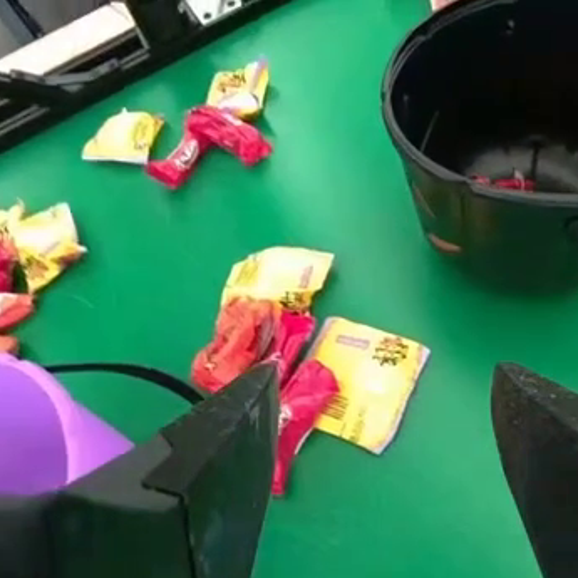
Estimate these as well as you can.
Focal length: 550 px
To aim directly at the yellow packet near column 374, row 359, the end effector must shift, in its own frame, down.
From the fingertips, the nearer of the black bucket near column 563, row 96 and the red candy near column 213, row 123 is the black bucket.
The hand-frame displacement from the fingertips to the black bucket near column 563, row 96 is 14.9cm to the right, 5.4cm up and 31.0cm forward.
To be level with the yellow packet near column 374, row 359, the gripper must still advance 23.4cm.
